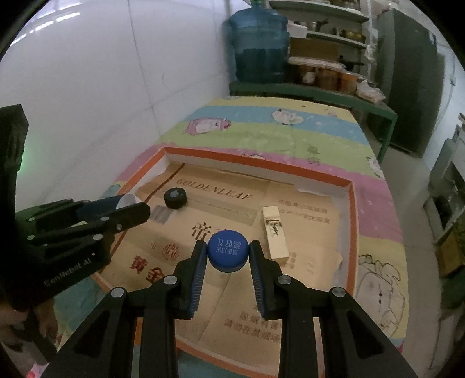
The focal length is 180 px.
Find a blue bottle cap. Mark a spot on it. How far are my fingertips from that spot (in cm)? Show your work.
Where the fingertips would meet: at (230, 248), depth ≈ 12.9 cm
Blue bottle cap: at (227, 254), depth ≈ 11.8 cm
Forward = object depth − fingertip depth = 11.8 − 12.9 = -1.1 cm
Right of the fingertips ≈ -0.2 cm
Down from the fingertips ≈ 0.2 cm
Total distance = √(forward² + right² + down²) = √((-1.1)² + (-0.2)² + 0.2²) = 1.1 cm
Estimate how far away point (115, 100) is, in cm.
26.2
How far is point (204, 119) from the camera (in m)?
0.445
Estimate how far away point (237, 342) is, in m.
0.119
